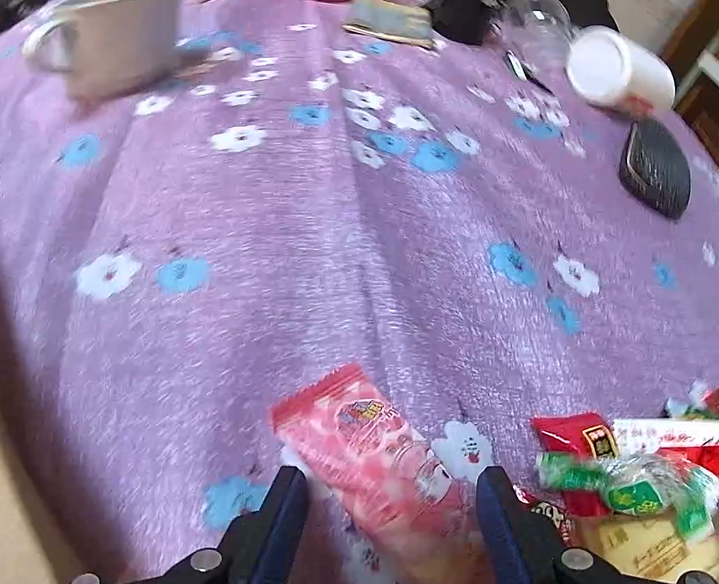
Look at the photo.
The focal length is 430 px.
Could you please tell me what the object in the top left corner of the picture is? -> A light-coloured mug
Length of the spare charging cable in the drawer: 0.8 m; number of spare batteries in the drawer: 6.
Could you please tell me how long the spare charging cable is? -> The spare charging cable is 0.8 m long.
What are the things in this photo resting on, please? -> A purple floral cloth
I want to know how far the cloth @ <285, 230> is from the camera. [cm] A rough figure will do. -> 17
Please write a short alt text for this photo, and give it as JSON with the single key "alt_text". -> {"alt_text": "A gripper reaching towards a pink wrapped packet on a purple floral cloth, with colourful sweets and other items around it."}
